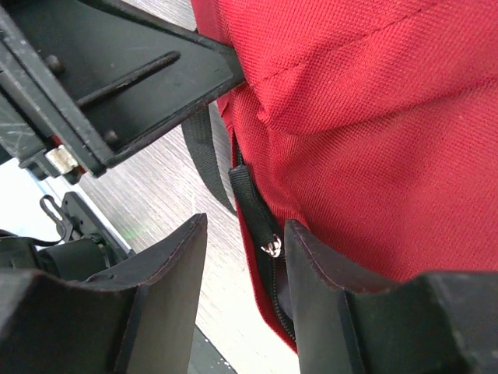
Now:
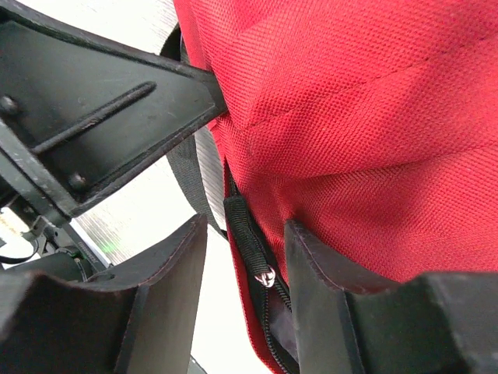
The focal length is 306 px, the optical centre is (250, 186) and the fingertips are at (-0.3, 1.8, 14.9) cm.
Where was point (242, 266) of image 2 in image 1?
[249, 237]
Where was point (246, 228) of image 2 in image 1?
[251, 198]
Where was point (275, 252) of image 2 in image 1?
[279, 218]
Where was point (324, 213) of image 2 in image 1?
[329, 171]
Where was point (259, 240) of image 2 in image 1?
[264, 209]
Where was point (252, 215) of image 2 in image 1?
[256, 183]
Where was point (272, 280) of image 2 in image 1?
[278, 250]
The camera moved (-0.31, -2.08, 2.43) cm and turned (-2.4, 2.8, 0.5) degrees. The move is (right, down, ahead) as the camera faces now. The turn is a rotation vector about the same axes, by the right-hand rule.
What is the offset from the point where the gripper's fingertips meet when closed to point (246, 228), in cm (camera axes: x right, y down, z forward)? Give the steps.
In image 1: (251, 198)
Lens distortion: small
Corrected for the turn = (251, 198) rotated by (2.4, -2.8, -0.5) degrees = (236, 185)
Shift in y = 185 − 228 = -43 px
Pixels from centre = 185 − 186 = -1 px
Depth = (focal length × move down − pixels from centre × move ahead) ÷ shift = (306 × (-2.08) − (-1) × 2.43) ÷ (-43) = (-636.48 − (-2.43)) ÷ (-43) = -634.05 ÷ (-43) = 14.7 cm
Right of the camera = (x − centre x) × depth ÷ focal length = (246 − 250) × 14.7 ÷ 306 = -0.2 cm
Down from the camera = (y − centre y) × depth ÷ focal length = (228 − 186) × 14.7 ÷ 306 = 2.0 cm
From the fingertips = (right, down, depth) − fingertips = (-0.2, 2.0, 14.7) − (-0.3, 1.8, 14.9) = (0.1, 0.2, -0.2) cm
Between the fingers? yes
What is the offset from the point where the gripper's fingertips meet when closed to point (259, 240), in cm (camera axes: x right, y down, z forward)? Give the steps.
In image 1: (264, 209)
Lens distortion: small
Corrected for the turn = (264, 209) rotated by (2.4, -2.8, -0.5) degrees = (249, 196)
Shift in y = 196 − 240 = -44 px
Pixels from centre = 196 − 186 = 10 px
Depth = (focal length × move down − pixels from centre × move ahead) ÷ shift = (306 × (-2.08) − 10 × 2.43) ÷ (-44) = (-636.48 − 24.3) ÷ (-44) = -660.78 ÷ (-44) = 15.0 cm
Right of the camera = (x − centre x) × depth ÷ focal length = (259 − 250) × 15.0 ÷ 306 = 0.4 cm
Down from the camera = (y − centre y) × depth ÷ focal length = (240 − 186) × 15.0 ÷ 306 = 2.6 cm
From the fingertips = (right, down, depth) − fingertips = (0.4, 2.6, 15.0) − (-0.3, 1.8, 14.9) = (0.7, 0.8, 0.1) cm
Between the fingers? yes
